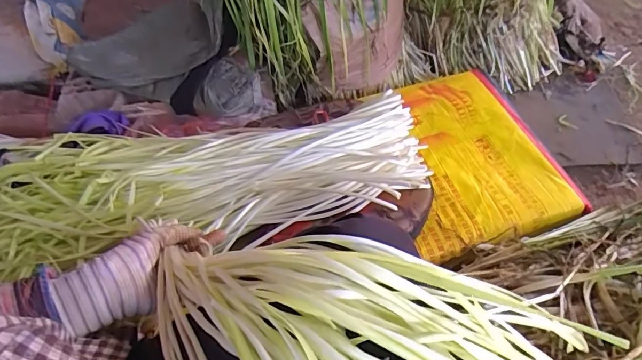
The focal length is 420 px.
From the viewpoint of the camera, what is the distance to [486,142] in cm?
68.1

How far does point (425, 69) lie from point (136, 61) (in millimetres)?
628

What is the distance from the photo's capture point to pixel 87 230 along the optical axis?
1.730 feet

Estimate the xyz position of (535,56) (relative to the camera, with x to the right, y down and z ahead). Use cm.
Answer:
(50.5, -29.0, 98.2)

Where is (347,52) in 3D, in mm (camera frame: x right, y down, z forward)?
(50, -236, 780)

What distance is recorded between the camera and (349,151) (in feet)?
1.858

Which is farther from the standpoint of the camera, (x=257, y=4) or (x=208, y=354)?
(x=257, y=4)

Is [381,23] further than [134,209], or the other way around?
[381,23]

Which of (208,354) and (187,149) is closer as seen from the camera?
(208,354)

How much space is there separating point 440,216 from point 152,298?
0.385 meters

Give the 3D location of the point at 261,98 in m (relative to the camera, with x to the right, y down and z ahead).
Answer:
(-0.101, -0.139, 0.717)

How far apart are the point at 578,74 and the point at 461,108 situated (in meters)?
0.502

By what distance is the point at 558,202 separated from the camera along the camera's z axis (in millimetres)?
594

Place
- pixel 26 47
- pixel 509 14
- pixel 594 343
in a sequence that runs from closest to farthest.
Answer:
pixel 594 343 < pixel 509 14 < pixel 26 47

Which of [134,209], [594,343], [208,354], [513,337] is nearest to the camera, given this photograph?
[513,337]

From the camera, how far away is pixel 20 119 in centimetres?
101.8

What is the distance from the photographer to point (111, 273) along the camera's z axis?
0.390 metres

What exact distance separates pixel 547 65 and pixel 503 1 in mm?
254

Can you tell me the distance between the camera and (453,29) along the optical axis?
944 millimetres

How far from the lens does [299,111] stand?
2.372ft

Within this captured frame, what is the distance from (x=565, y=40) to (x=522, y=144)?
56.4cm

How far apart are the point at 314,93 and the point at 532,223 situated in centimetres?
46.1

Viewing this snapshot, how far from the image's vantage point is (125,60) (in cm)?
78.4
